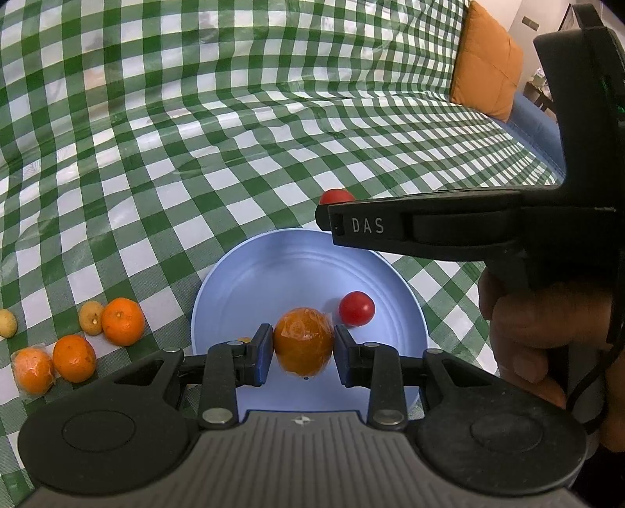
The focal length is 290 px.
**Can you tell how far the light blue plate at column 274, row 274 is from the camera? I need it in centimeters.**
The depth is 26.0cm.

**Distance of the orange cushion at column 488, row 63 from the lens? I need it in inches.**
Close to 28.1in.

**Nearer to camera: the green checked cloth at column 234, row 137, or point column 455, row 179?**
the green checked cloth at column 234, row 137

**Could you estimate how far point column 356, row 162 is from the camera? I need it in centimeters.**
Point column 356, row 162 sits about 40.0cm away.

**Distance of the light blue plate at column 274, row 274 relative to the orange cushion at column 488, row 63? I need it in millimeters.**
Close to 1110mm.

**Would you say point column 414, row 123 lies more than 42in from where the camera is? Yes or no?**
No.

